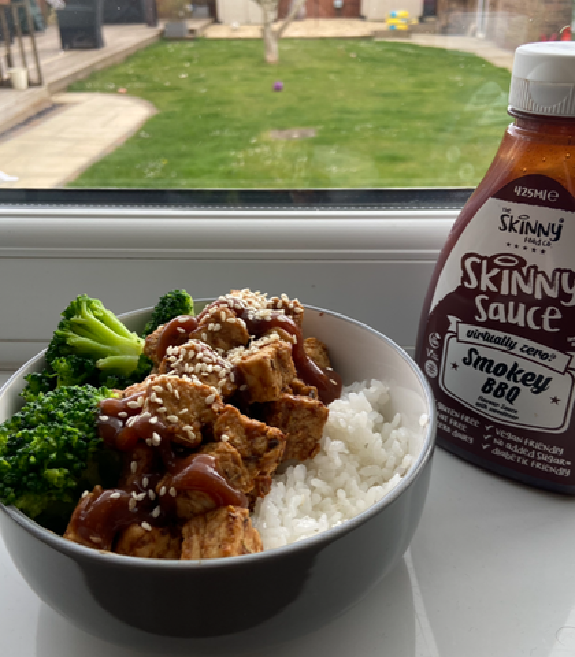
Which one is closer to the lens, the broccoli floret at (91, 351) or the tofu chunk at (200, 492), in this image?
The tofu chunk
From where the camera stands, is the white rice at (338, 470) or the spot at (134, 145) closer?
The white rice at (338, 470)
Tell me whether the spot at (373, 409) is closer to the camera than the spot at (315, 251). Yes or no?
Yes
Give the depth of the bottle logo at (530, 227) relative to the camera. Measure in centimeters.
37.8 cm
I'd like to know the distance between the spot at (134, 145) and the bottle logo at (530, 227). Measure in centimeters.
20.3 cm
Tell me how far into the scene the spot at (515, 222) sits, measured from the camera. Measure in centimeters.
38.1 cm
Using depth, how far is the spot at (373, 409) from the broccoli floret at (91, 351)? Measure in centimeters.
11.4 cm
